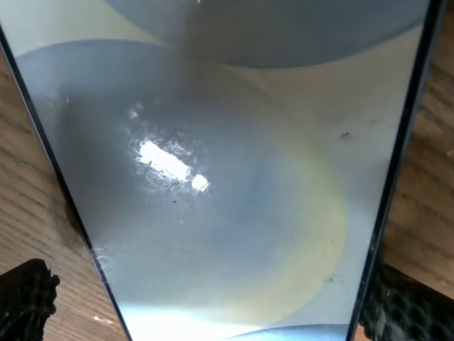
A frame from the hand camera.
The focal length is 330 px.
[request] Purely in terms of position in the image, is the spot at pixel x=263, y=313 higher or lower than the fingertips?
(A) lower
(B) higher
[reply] A
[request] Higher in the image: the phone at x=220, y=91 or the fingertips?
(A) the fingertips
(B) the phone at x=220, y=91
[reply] B
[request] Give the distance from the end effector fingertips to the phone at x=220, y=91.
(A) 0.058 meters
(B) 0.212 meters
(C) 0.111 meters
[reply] A
